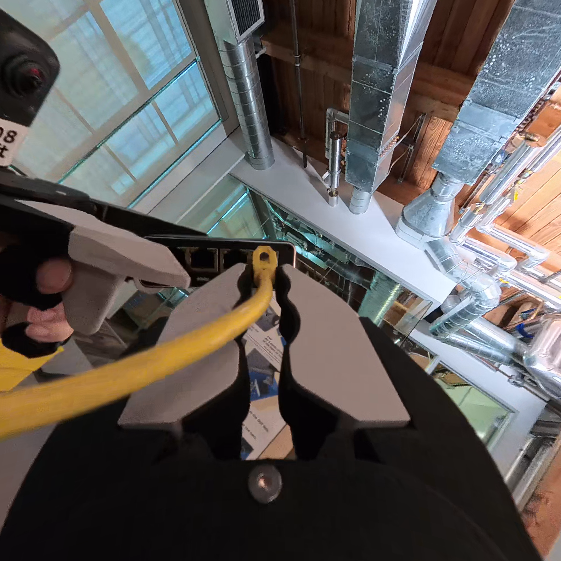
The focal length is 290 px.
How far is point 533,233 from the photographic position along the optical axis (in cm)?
279.7

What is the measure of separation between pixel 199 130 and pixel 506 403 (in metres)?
4.970

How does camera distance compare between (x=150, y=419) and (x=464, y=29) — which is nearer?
(x=150, y=419)

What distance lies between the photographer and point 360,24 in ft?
5.424

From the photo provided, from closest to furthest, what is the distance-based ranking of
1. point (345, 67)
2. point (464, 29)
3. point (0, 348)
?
point (0, 348) → point (464, 29) → point (345, 67)

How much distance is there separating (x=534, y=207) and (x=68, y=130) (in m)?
4.150

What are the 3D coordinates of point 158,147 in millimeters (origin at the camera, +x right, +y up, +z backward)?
(-1425, 1518, -3244)

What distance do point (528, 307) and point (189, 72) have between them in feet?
15.166

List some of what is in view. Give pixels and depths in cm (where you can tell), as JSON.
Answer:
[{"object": "cord", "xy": [156, 367]}, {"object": "switch", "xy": [219, 256], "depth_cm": 15.3}]

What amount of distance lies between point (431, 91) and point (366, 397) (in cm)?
273.5

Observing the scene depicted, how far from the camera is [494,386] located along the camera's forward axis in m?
3.590

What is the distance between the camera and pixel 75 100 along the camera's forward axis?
7.855 ft

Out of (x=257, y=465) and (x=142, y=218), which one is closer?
(x=257, y=465)

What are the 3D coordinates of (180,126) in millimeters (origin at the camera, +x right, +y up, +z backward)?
(-1188, 1786, -3303)

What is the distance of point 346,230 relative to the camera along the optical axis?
10.472 feet

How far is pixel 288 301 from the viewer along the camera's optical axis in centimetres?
10.3

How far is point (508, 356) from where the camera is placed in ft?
10.298

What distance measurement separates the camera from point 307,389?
0.233ft
